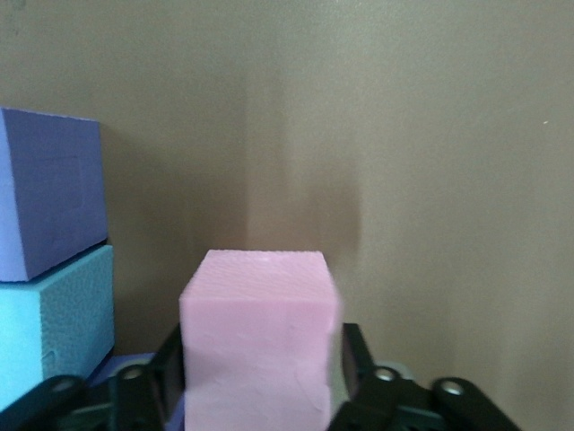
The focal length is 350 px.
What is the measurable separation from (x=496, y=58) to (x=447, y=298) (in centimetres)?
12.5

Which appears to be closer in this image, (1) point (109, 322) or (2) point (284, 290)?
(2) point (284, 290)

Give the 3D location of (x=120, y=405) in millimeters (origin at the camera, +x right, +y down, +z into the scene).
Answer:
(-45, 49, 91)

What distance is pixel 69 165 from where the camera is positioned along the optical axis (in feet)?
0.479

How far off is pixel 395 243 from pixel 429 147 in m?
0.052

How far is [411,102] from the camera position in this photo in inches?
6.71

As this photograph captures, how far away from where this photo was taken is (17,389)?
5.14 inches

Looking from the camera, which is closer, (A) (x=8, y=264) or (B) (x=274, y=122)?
(A) (x=8, y=264)

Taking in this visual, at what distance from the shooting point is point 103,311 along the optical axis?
0.581ft

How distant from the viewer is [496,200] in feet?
0.598

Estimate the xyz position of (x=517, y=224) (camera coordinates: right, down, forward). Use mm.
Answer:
(122, 2, 185)

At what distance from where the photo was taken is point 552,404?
0.210m

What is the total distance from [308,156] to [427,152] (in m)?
0.061

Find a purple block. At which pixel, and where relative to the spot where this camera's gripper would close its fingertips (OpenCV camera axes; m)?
(50, 193), offset (-0.083, -0.072, -0.030)

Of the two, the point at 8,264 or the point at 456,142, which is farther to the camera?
the point at 456,142

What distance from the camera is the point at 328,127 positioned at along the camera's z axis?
0.172 meters

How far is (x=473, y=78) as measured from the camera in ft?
0.554

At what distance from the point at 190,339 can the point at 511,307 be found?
17.6 centimetres
